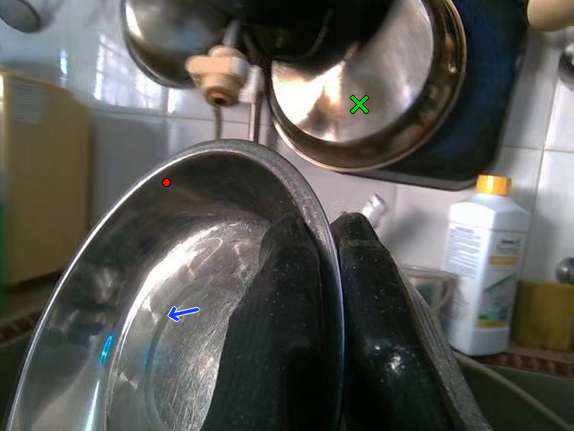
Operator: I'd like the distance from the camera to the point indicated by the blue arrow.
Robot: 0.169 meters.
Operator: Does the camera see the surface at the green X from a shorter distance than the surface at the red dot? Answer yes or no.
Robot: No.
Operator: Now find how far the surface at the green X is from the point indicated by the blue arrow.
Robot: 0.375 meters.
